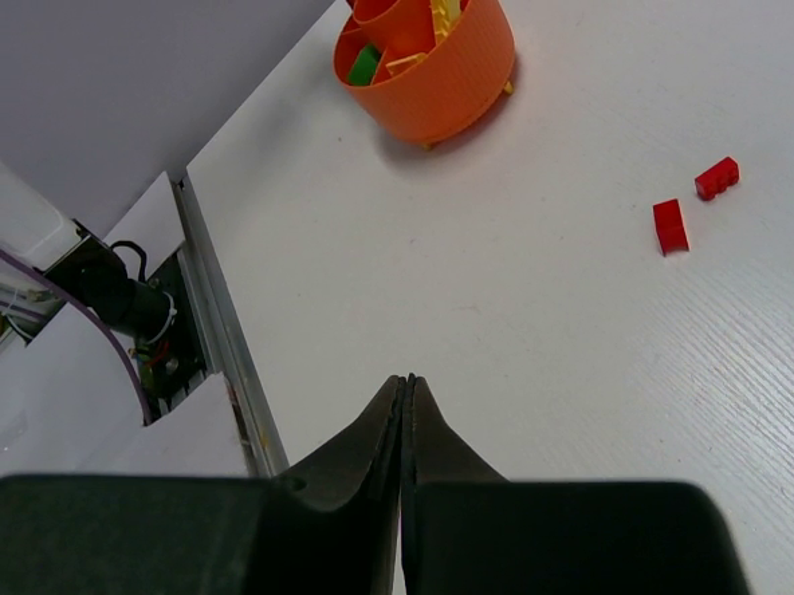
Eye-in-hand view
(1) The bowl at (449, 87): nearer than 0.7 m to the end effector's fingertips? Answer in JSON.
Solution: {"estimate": true}
